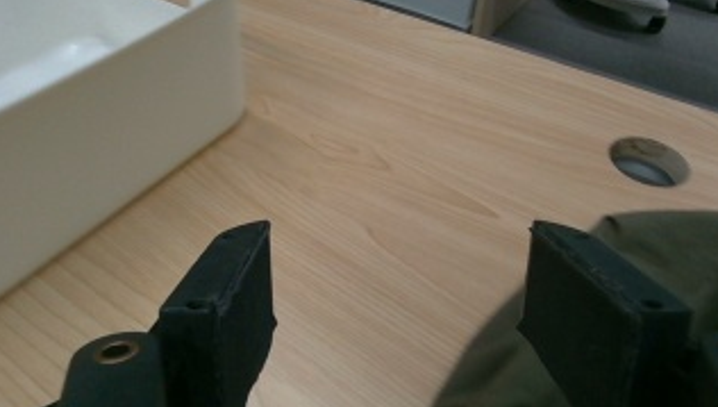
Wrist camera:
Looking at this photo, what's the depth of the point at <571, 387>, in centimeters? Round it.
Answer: 8 centimeters
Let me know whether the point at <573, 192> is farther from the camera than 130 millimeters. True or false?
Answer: true
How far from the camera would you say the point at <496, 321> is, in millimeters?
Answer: 225 millimeters
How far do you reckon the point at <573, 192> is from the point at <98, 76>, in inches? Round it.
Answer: 11 inches
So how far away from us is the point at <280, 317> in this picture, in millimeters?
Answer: 236 millimeters
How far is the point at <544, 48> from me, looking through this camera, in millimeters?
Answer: 1614 millimeters
